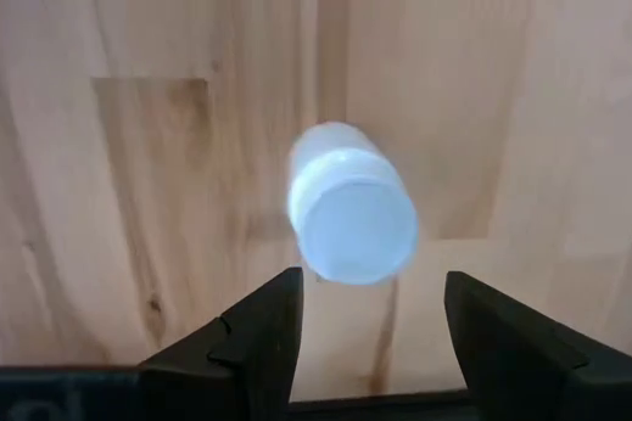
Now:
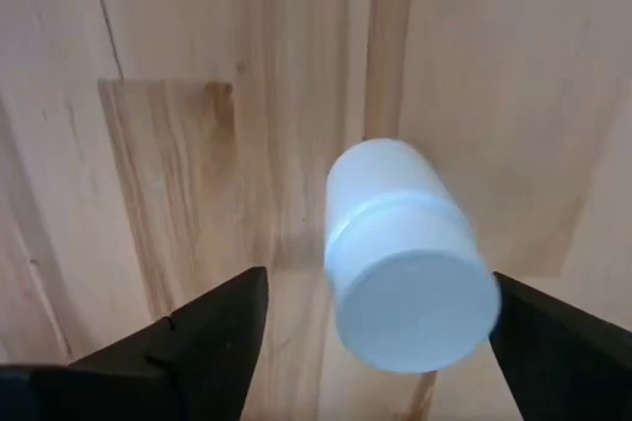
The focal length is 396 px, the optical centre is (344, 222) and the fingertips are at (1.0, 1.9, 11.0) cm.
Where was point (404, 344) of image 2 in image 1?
[355, 264]
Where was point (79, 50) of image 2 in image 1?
[76, 52]
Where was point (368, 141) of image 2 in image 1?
[321, 124]
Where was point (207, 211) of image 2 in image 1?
[188, 192]
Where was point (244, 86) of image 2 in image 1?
[218, 82]
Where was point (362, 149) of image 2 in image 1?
[317, 130]
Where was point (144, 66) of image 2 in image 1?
[132, 64]
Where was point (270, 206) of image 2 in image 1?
[242, 184]
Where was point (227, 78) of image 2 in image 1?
[203, 75]
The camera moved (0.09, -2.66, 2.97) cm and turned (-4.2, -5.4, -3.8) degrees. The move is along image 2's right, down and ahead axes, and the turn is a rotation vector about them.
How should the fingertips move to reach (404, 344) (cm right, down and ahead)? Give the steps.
In image 1: (355, 264)
Lens distortion: small
With the camera's turn undone = (355, 264) rotated by (4.2, 5.4, 3.8) degrees = (391, 237)
Disparity in y = 237 - 344 = -107 px
Pixels from centre = 237 - 222 = 15 px
Depth = (focal length * move down - pixels from centre * move ahead) / disparity = (396 * (-2.66) - 15 * 2.97) / (-107) = (-1053.36 - 44.55) / (-107) = -1097.91 / (-107) = 10.3 cm
Right of the camera = (x - centre x) * depth / focal length = (404 - 344) * 10.3 / 396 = 1.6 cm
Down from the camera = (y - centre y) * depth / focal length = (344 - 222) * 10.3 / 396 = 3.2 cm
Offset = (right, down, depth) - fingertips = (1.6, 3.2, 10.3) - (1.0, 1.9, 11.0) = (0.6, 1.3, -0.7) cm
Is that point where the fingertips would close? yes
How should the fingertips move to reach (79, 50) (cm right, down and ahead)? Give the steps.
In image 1: (76, 52)
Lens distortion: small
With the camera's turn undone = (76, 52) rotated by (4.2, 5.4, 3.8) degrees = (131, 11)
Disparity in x = 131 - 79 = 52 px
Pixels from centre = 131 - 344 = -213 px
Depth = (focal length * move right - pixels from centre * move ahead) / disparity = (396 * 0.09 - (-213) * 2.97) / 52 = (35.64 - (-632.61)) / 52 = 668.25 / 52 = 12.9 cm
Right of the camera = (x - centre x) * depth / focal length = (79 - 344) * 12.9 / 396 = -8.6 cm
Down from the camera = (y - centre y) * depth / focal length = (50 - 222) * 12.9 / 396 = -5.6 cm
Offset = (right, down, depth) - fingertips = (-8.6, -5.6, 12.9) - (1.0, 1.9, 11.0) = (-9.6, -7.5, 1.9) cm
Is that point where the fingertips would close? no
